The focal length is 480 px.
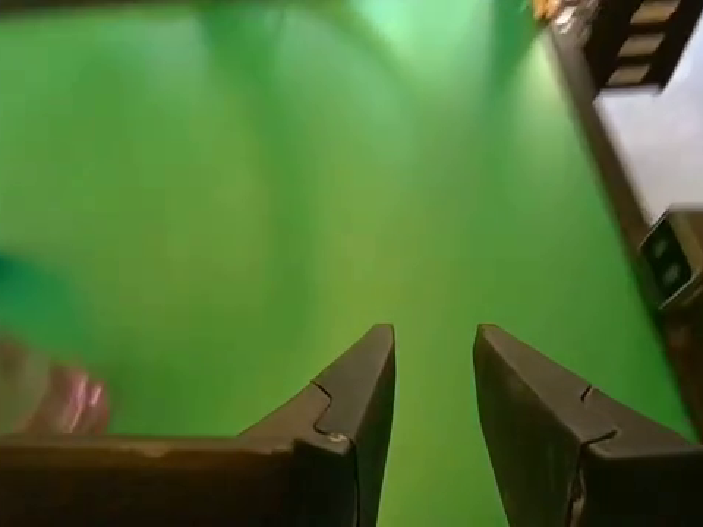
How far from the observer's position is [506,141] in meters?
0.38

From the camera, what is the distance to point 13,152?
438mm

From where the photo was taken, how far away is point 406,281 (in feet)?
1.04

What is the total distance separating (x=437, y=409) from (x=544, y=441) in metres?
0.22

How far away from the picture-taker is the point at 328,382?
3.03 inches

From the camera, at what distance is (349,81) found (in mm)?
450

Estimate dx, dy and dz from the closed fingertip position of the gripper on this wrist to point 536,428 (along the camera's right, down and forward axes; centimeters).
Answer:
(0.8, 0.2, -4.6)

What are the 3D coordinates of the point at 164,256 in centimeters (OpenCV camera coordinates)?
(-13.5, -0.5, 35.2)

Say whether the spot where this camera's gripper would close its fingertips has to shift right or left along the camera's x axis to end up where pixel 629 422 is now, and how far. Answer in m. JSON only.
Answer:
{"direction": "right", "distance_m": 0.021}

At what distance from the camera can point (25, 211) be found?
393 millimetres

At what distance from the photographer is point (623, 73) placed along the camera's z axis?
0.56 m

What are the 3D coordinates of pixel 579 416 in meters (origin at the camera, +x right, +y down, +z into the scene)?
(0.032, 0.022, 0.064)

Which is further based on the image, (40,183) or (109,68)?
(109,68)

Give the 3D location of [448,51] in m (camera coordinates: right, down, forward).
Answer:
(0.096, -0.208, 0.461)

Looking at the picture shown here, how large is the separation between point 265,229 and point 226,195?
0.05m

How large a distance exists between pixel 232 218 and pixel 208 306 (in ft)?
0.25

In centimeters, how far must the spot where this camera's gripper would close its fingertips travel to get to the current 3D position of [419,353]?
18.5

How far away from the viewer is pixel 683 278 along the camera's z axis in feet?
0.84

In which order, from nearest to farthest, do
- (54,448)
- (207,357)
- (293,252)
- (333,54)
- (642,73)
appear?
(54,448), (207,357), (293,252), (333,54), (642,73)

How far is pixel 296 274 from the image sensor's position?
0.33 meters

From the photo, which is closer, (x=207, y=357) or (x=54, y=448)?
(x=54, y=448)

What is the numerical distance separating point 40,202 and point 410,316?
31.6 cm

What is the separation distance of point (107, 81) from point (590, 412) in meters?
0.55

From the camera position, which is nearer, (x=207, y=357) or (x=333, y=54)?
(x=207, y=357)

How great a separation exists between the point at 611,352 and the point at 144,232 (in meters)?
0.34

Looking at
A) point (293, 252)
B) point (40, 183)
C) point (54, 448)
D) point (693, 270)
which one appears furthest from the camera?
point (40, 183)

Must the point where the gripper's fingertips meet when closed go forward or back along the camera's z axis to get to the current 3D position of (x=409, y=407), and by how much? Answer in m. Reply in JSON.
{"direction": "forward", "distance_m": 0.162}
